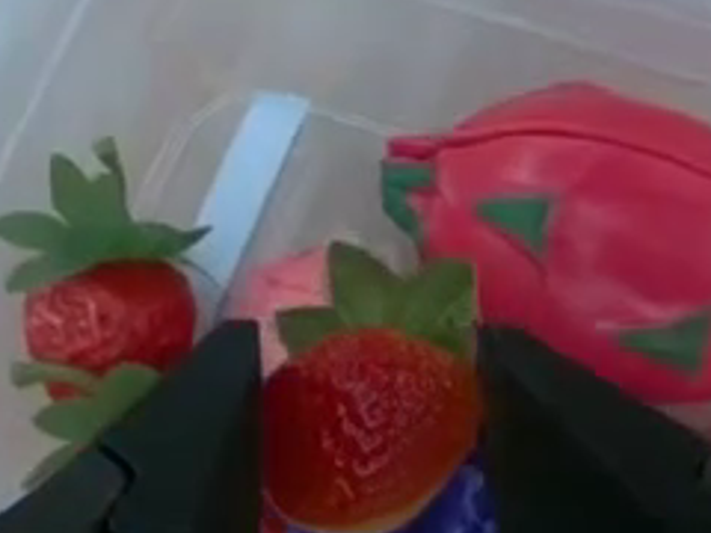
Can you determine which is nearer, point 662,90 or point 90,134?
point 662,90

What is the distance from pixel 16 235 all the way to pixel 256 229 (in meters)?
0.050

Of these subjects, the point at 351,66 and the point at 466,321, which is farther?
the point at 351,66

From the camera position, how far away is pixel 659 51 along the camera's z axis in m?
0.149

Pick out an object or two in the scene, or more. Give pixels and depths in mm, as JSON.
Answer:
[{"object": "strawberry", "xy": [105, 300], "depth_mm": 163}, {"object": "red spiky fruit", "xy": [644, 244], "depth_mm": 138}]

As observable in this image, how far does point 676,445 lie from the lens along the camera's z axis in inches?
3.05

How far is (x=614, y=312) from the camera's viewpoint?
14.0cm

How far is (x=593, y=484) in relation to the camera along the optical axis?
0.252ft

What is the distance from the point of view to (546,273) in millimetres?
142

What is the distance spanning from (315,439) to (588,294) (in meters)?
0.059

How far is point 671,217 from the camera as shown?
0.139 metres

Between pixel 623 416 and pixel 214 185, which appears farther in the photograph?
pixel 214 185

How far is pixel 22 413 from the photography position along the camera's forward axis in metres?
0.191

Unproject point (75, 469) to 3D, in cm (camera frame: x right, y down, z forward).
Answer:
(-2.1, 1.5, 7.1)

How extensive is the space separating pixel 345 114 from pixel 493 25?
0.036 meters

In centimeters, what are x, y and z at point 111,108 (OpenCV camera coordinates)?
(-5.3, -3.4, 20.4)

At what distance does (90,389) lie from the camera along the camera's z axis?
15.6 centimetres

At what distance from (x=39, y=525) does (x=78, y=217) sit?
0.114 metres
